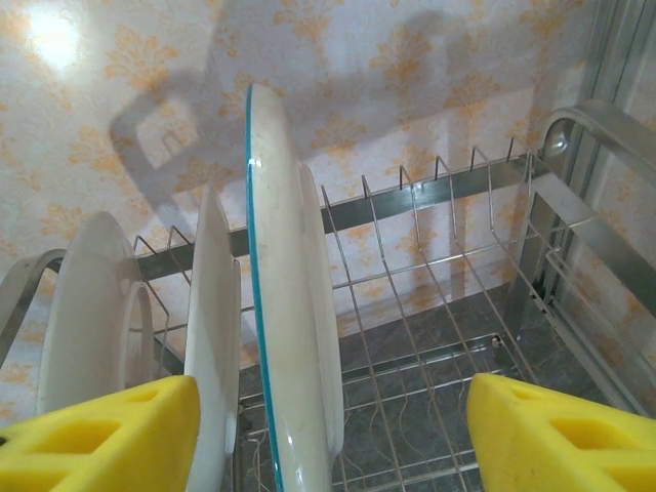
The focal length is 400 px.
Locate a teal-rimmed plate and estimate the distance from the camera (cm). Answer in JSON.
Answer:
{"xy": [291, 308], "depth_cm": 10.1}

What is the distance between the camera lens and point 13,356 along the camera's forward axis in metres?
0.51

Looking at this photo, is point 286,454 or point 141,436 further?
point 286,454

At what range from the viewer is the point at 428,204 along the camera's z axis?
329mm

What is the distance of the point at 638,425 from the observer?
6.7cm

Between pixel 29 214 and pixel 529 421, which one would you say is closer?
pixel 529 421

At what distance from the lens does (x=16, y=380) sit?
1.773ft

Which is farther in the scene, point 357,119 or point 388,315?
point 388,315

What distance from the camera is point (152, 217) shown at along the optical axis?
417 millimetres

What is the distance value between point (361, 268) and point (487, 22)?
0.32 m

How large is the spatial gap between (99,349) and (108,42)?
25.3 centimetres

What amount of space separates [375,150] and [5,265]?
1.337 ft

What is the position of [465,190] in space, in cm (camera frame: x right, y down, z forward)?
(10.9, -4.3, 32.6)

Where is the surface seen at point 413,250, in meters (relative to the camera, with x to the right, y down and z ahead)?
(0.111, 0.011, 0.546)

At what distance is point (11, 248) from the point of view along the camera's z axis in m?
0.41

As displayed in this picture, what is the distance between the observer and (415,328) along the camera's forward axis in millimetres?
621

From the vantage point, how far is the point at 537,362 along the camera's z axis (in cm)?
55.0

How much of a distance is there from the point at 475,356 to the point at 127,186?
0.47 metres
